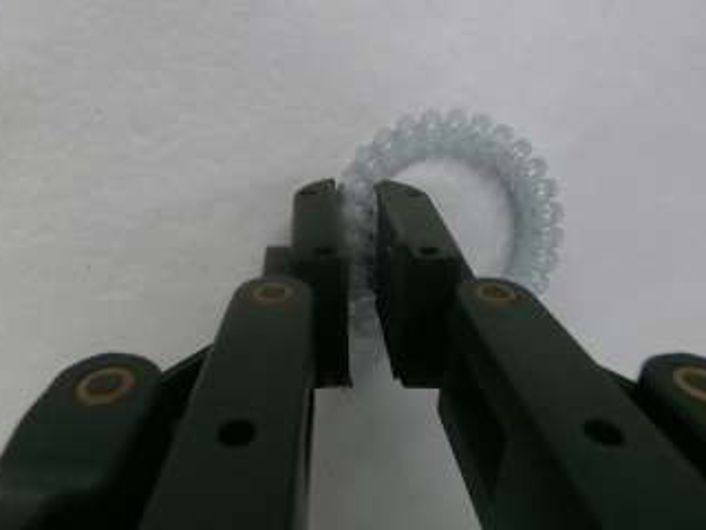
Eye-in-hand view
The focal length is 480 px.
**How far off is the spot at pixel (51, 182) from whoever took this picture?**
In this image, the depth of the spot at pixel (51, 182) is roughly 10.0 cm.

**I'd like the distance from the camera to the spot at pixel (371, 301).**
In camera coordinates, the spot at pixel (371, 301) has a depth of 10.2 cm.

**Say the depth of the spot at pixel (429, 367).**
The spot at pixel (429, 367) appears at a camera distance of 9.1 cm.

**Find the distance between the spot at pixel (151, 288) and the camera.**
The spot at pixel (151, 288) appears at a camera distance of 10.4 cm.

